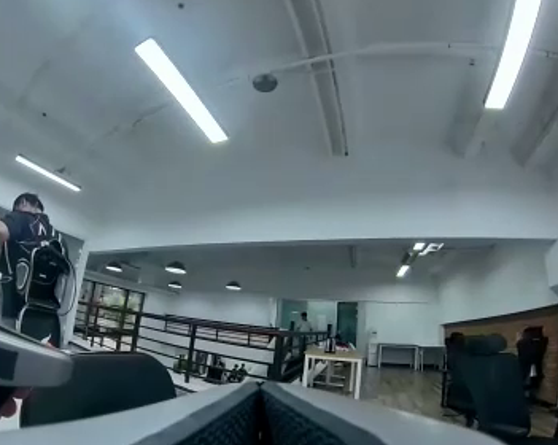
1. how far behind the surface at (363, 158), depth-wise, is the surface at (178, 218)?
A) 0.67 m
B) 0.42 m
A
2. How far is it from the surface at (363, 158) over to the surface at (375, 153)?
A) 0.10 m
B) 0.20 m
B
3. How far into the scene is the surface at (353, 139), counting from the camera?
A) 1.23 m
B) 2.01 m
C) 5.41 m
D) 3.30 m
D
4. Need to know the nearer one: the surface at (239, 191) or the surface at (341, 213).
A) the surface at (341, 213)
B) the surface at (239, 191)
A
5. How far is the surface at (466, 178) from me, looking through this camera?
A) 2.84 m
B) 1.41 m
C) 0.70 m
A
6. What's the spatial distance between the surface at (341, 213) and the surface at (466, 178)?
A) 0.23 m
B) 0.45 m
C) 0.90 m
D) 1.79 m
D
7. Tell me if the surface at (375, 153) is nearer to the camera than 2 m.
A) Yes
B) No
B
